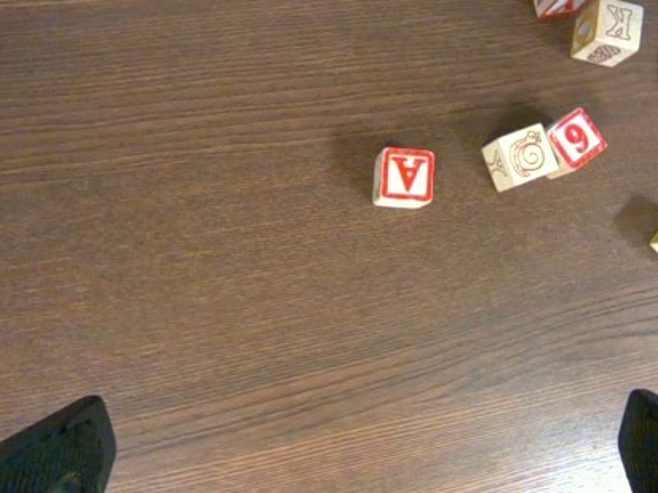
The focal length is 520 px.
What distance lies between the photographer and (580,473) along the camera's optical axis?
32.2 cm

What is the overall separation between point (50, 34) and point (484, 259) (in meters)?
0.294

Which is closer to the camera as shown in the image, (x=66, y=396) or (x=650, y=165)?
(x=66, y=396)

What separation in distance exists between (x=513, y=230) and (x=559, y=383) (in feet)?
0.340

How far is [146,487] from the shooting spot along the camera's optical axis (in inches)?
11.96

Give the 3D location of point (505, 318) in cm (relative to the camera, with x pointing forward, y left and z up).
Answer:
(32.4, -11.3, -4.6)

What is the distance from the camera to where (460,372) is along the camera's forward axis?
32.0cm

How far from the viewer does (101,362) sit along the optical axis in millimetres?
306

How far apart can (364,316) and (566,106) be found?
0.637 ft

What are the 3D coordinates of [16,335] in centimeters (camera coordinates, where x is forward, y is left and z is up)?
(30.3, 17.4, -5.0)

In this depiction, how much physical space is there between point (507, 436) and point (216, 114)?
26.9 centimetres

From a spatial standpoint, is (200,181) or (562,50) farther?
(562,50)

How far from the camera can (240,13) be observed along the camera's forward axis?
1.056ft

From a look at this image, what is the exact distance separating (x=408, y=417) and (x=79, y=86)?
0.911 ft

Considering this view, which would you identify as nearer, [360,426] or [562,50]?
[360,426]

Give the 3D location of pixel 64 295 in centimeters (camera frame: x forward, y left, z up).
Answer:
(30.6, 14.9, -2.8)

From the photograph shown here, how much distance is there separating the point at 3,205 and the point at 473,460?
0.316m

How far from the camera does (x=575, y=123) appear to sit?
0.988ft

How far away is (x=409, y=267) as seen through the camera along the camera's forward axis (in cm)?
32.1

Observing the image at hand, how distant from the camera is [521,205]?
328 mm

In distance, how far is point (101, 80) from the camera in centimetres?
31.4
